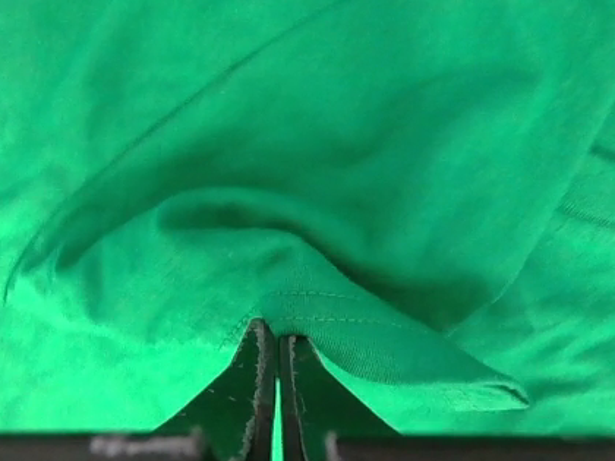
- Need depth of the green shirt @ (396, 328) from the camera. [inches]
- The depth is 6.0 inches.
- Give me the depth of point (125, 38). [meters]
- Depth: 0.142 meters.
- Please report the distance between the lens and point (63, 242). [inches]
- Roughly 6.5 inches from the viewpoint.
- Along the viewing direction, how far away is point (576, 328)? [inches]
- Roughly 7.0 inches.
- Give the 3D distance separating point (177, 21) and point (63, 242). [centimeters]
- Just about 7.2 centimeters.
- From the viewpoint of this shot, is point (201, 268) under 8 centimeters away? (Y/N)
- N
